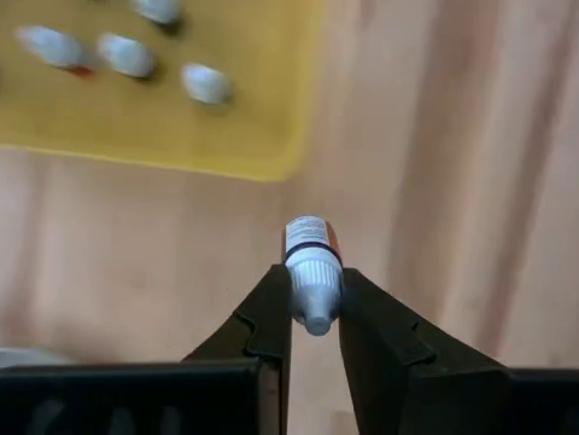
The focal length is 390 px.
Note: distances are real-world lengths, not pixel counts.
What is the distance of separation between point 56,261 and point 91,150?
0.08 metres

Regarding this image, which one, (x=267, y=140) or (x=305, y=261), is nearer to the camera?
(x=305, y=261)

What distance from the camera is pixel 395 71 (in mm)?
237

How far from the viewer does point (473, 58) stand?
23.6 cm

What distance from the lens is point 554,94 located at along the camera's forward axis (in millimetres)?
238

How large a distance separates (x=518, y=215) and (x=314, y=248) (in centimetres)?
19.5

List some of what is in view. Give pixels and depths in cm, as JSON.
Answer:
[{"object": "small food coloring bottle", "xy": [311, 256], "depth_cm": 10.5}, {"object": "tray", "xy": [226, 115], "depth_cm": 24.0}]

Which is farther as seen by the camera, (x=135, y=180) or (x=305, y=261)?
(x=135, y=180)

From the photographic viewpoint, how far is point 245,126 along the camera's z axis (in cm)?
24.1

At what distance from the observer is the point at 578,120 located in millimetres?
239

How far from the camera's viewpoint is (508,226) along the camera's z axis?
24.7cm

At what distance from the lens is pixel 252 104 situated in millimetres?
239

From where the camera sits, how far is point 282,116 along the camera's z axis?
24.0 centimetres

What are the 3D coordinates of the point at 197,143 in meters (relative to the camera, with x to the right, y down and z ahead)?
(-0.057, -0.046, 0.242)

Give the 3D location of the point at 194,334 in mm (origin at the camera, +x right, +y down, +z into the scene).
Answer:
(-62, 76, 255)

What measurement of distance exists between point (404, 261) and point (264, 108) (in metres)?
0.13

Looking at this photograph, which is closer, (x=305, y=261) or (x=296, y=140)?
(x=305, y=261)

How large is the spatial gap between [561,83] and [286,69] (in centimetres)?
16.8
